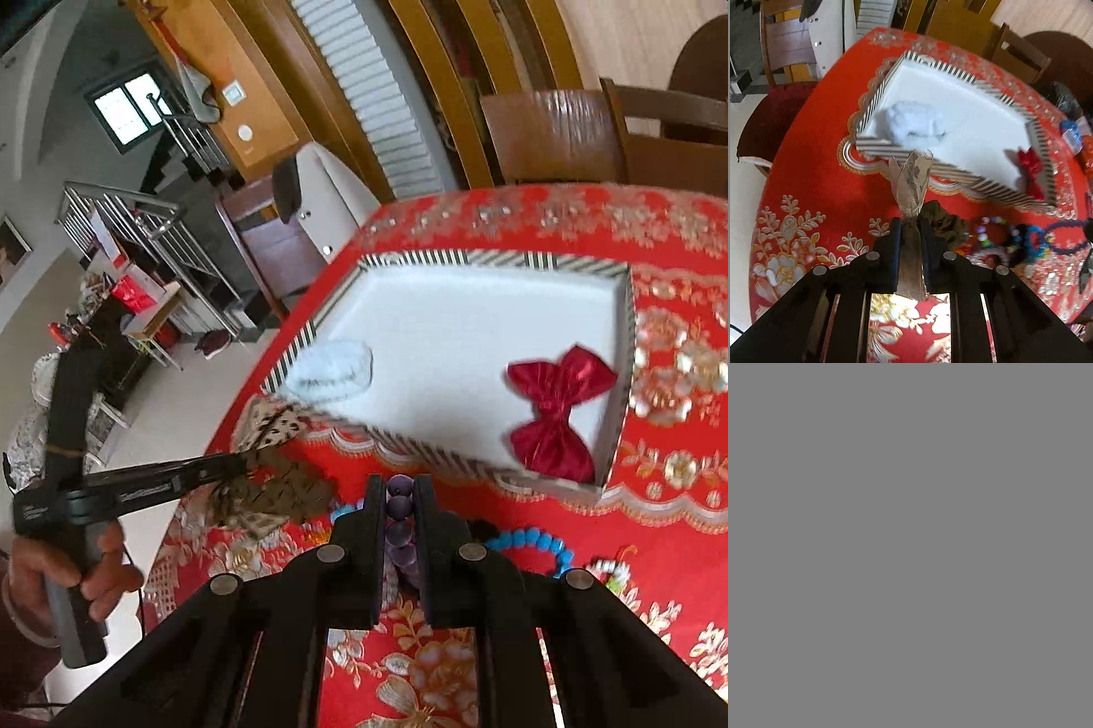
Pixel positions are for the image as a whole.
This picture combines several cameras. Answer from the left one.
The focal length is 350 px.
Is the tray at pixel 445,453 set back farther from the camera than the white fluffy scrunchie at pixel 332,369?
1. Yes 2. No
2. No
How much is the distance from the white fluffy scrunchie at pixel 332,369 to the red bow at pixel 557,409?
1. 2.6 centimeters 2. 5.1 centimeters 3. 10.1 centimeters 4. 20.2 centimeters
4. 20.2 centimeters
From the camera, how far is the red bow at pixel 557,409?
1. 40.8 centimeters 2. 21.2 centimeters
2. 21.2 centimeters
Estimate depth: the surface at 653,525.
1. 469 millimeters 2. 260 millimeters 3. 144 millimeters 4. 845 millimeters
3. 144 millimeters
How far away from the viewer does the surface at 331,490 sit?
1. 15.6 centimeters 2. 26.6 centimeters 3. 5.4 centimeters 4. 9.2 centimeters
2. 26.6 centimeters
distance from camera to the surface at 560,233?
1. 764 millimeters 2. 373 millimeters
2. 373 millimeters
